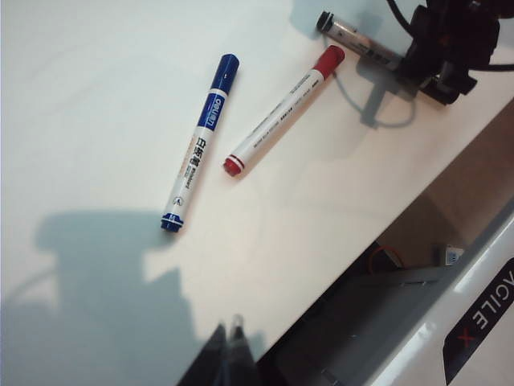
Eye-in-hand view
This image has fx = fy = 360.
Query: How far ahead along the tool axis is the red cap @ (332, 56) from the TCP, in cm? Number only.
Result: 26.2
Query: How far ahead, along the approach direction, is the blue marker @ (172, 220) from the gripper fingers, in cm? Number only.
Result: 14.9
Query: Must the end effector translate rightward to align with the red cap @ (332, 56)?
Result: Yep.
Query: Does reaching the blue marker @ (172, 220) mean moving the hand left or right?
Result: left
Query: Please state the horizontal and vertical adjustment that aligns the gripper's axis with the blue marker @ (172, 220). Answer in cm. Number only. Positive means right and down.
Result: [-5.6, 6.1]
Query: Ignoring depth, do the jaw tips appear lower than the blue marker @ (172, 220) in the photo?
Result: Yep.
